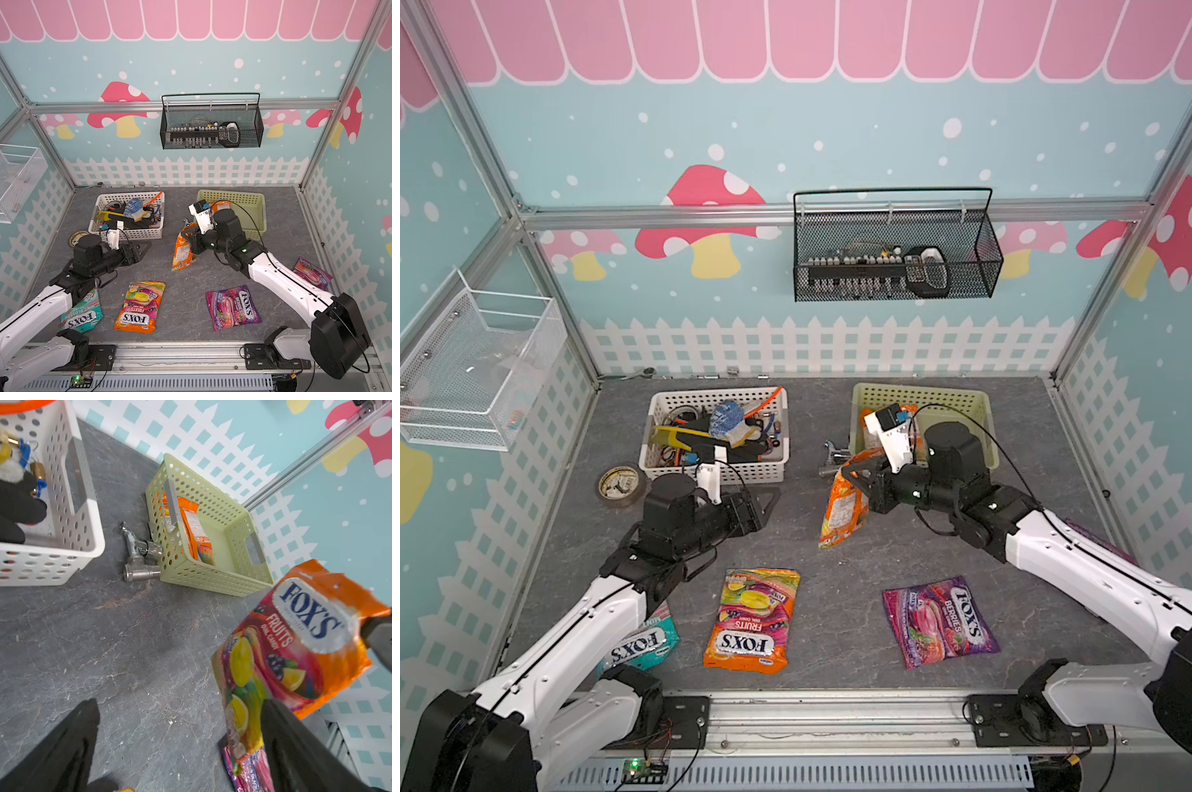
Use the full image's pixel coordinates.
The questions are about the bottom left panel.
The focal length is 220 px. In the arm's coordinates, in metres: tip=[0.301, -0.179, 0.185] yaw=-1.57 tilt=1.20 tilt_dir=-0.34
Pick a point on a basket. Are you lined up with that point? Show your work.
Basket: at (198, 576)
Where the gripper would land if it went straight down: (55, 733)
Offset right in the image ~ 0.153 m
Offset up in the image ~ 0.219 m
Image right, in the arm's axes = (cos(yaw), sin(yaw)) = (cos(-1.57), sin(-1.57)) = (0.001, -1.000)
Image up, in the arm's axes = (-sin(yaw), cos(yaw)) = (1.000, 0.001)
Move = offset right * image right + offset up * image up = 0.153 * (0.001, -1.000) + 0.219 * (1.000, 0.001) = (0.219, -0.153) m
Goal = tip + move = (0.301, -0.179) + (0.219, -0.153) = (0.520, -0.332) m
Distance to move = sqrt(0.219**2 + (-0.153)**2) = 0.267 m
Lined up (within 0.02 m)? 0.267 >= 0.02, so no
